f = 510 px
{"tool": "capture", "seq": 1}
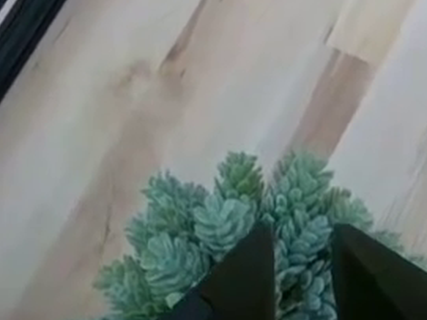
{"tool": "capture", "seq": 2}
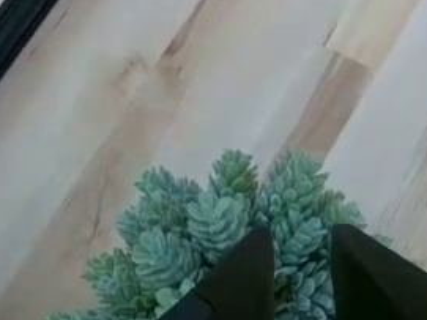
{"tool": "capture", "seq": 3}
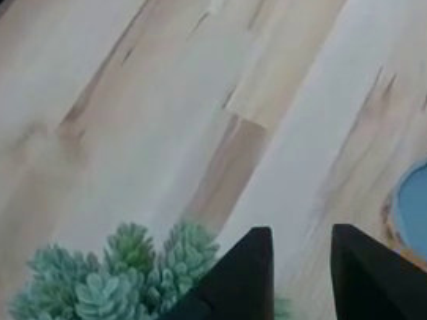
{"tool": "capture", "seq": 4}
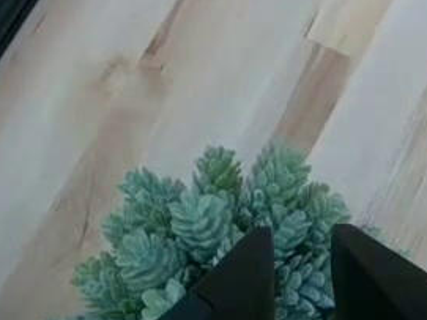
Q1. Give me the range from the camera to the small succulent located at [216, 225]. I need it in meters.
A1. 0.179 m

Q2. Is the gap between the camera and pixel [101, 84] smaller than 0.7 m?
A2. Yes

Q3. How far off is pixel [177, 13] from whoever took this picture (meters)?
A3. 0.355 m

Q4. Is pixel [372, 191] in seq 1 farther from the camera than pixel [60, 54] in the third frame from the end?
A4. No

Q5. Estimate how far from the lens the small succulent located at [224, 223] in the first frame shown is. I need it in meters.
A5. 0.179 m

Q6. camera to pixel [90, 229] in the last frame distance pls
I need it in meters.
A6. 0.330 m

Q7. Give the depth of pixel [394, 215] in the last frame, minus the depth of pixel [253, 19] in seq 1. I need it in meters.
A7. -0.056 m

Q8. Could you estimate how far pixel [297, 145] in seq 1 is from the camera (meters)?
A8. 0.317 m

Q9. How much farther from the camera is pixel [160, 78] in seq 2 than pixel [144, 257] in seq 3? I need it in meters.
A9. 0.130 m

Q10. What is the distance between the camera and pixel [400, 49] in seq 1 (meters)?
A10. 0.317 m

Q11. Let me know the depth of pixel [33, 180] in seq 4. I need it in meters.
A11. 0.346 m

